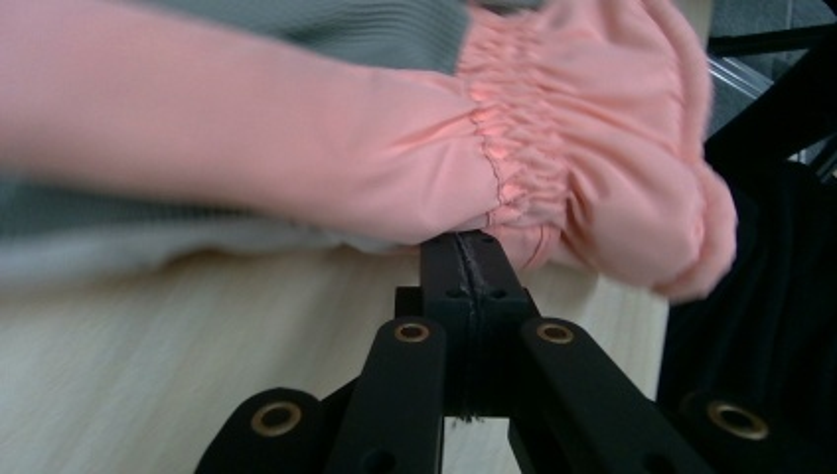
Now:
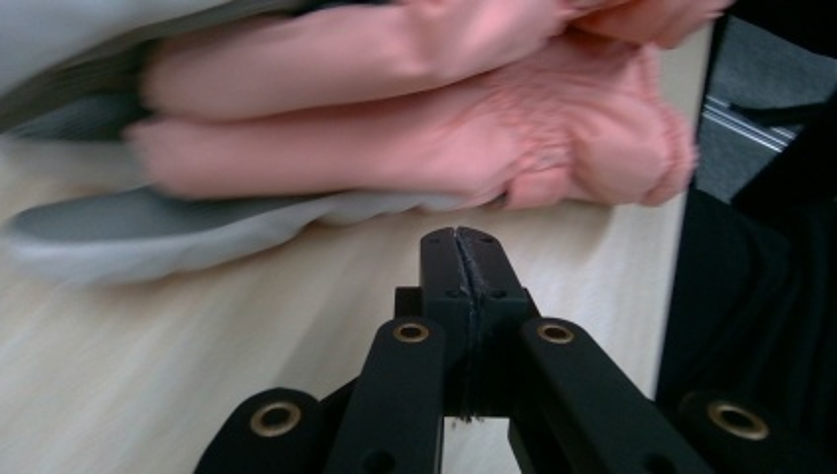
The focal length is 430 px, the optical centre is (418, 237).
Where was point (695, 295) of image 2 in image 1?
hidden
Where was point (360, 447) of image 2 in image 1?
on the gripper
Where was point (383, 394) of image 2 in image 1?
on the gripper
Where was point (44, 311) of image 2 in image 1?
out of view
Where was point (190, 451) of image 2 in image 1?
out of view
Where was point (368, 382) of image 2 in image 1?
on the gripper
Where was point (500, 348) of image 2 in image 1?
on the gripper
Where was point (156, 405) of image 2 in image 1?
out of view
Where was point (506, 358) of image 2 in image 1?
on the gripper
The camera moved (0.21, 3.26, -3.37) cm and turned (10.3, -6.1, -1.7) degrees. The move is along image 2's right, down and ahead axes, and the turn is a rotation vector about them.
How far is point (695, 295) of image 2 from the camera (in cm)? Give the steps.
In image 1: hidden, so can't triangulate
Estimated depth ≈ 26.6 cm
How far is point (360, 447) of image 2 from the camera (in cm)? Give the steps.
In image 1: it moves with the camera, so can't triangulate
Estimated depth ≈ 5.0 cm
